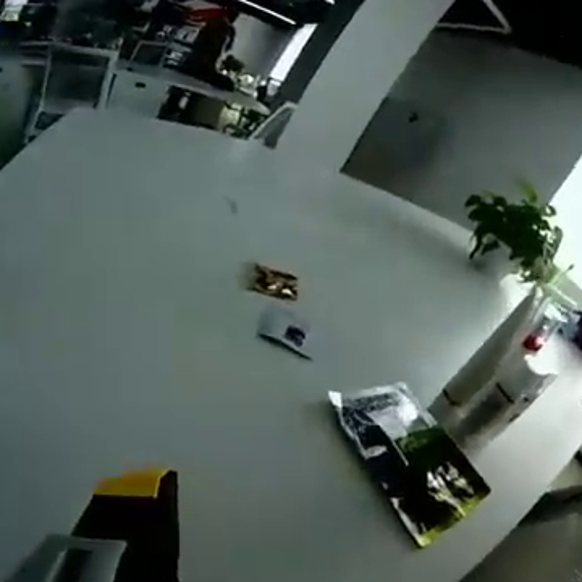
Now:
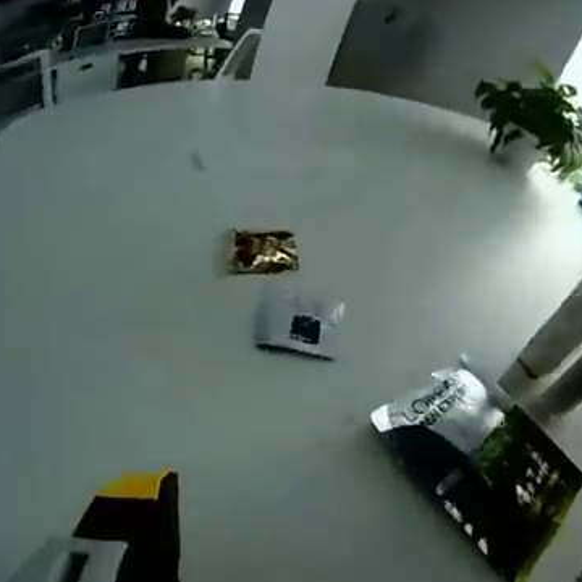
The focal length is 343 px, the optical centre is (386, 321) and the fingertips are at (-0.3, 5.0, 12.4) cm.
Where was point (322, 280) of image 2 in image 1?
[314, 311]
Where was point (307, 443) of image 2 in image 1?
[282, 409]
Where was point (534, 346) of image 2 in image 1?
[455, 379]
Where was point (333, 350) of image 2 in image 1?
[312, 354]
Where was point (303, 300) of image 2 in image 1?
[297, 318]
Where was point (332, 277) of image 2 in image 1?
[322, 311]
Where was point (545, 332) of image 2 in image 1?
[465, 369]
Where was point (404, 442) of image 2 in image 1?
[349, 419]
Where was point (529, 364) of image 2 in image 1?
[450, 393]
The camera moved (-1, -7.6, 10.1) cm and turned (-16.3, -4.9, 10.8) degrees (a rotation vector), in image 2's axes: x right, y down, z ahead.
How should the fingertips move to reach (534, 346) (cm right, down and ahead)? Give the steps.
Same point in image 1: (455, 379)
Lens distortion: small
Without the rotation = (455, 379) rotated by (16.3, 4.9, -10.8) degrees = (487, 264)
Parallax in y = 264 - 346 = -82 px
Pixels from centre = 264 - 321 = -57 px
Depth = (focal length · move down - pixels from centre · move ahead) / parallax = (343 · (-7.6) - (-57) · 10.1) / (-82) = (-2606.8 - (-575.7)) / (-82) = -2031.1 / (-82) = 24.8 cm
Right of the camera ≈ 11.5 cm
Down from the camera ≈ 2.0 cm
From the fingertips = (right, down, depth) - fingertips = (11.5, 2.0, 24.8) - (-0.3, 5.0, 12.4) = (11.8, -3.0, 12.4) cm
Between the fingers? no
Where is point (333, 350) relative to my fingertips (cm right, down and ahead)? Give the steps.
Same point in image 1: (312, 354)
Lens distortion: small
Without the rotation = (312, 354) rotated by (16.3, 4.9, -10.8) degrees = (340, 267)
Parallax in y = 267 - 350 = -83 px
Pixels from centre = 267 - 321 = -54 px
Depth = (focal length · move down - pixels from centre · move ahead) / parallax = (343 · (-7.6) - (-54) · 10.1) / (-83) = (-2606.8 - (-545.4)) / (-83) = -2061.4 / (-83) = 24.8 cm
Right of the camera = (x - centre x) · depth / focal length = (333 - 386) · 24.8 / 343 = -3.8 cm
Down from the camera = (y - centre y) · depth / focal length = (350 - 321) · 24.8 / 343 = 2.1 cm
From the fingertips = (right, down, depth) - fingertips = (-3.8, 2.1, 24.8) - (-0.3, 5.0, 12.4) = (-3.5, -2.9, 12.4) cm
Between the fingers? no
